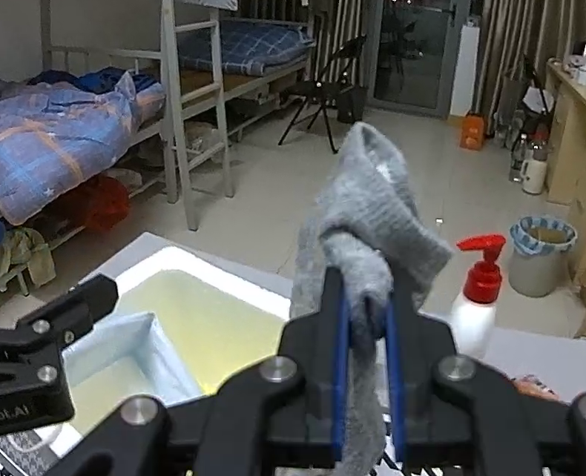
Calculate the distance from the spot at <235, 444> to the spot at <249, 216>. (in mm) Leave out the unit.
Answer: 2189
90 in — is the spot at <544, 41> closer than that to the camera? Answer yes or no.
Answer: no
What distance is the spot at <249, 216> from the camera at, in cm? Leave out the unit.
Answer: 224.0
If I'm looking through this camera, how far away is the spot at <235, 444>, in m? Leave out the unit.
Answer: 0.065
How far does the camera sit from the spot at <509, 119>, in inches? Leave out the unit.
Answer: 117.8
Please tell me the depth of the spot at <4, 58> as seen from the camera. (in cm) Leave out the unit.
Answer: 199.5
